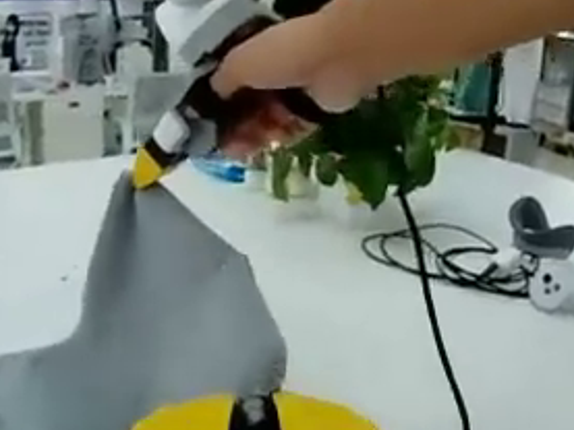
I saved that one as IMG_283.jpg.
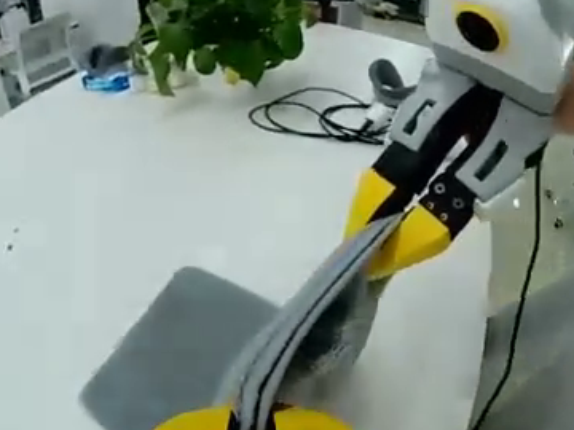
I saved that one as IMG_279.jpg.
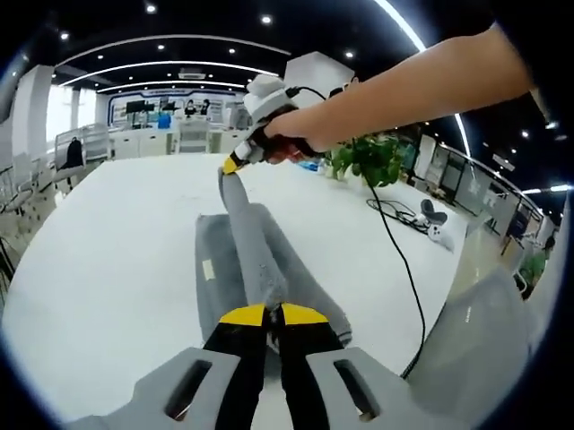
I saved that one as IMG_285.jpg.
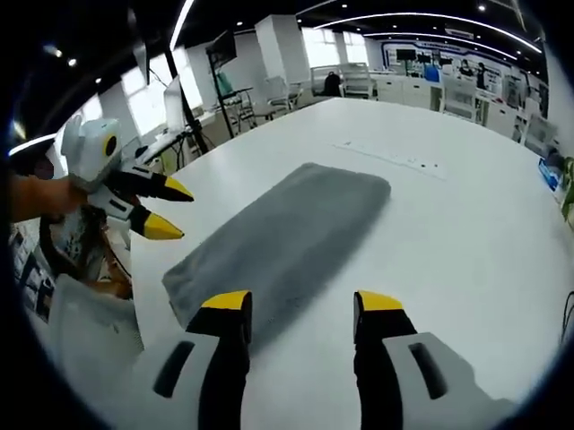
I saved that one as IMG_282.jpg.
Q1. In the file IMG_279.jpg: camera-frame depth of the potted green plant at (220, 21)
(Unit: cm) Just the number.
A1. 54.5

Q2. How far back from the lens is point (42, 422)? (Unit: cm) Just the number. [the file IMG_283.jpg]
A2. 30.0

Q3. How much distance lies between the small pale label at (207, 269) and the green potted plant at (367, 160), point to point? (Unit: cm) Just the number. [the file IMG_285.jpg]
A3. 73.7

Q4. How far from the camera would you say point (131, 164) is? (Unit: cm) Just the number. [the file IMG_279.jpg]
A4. 50.8

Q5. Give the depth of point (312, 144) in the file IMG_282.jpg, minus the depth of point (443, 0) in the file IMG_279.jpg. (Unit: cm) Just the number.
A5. 38.5

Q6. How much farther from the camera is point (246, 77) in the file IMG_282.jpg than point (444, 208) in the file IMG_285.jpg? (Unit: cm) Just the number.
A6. 267.9

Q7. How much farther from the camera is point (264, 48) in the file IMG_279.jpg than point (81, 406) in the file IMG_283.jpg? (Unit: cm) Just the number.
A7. 24.7

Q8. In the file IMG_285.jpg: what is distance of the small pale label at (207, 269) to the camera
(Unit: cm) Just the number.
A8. 27.4

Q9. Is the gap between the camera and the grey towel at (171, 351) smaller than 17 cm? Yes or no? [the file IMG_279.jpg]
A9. no

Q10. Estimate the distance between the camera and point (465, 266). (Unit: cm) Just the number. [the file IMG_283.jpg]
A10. 69.6

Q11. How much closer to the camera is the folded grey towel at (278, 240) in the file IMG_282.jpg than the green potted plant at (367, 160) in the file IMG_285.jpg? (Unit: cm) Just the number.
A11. 45.2

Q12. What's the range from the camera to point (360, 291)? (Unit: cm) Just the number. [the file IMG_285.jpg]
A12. 28.9

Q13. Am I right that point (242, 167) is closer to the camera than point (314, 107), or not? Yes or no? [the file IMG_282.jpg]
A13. yes

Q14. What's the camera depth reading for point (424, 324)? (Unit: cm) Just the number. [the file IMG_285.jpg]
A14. 22.2

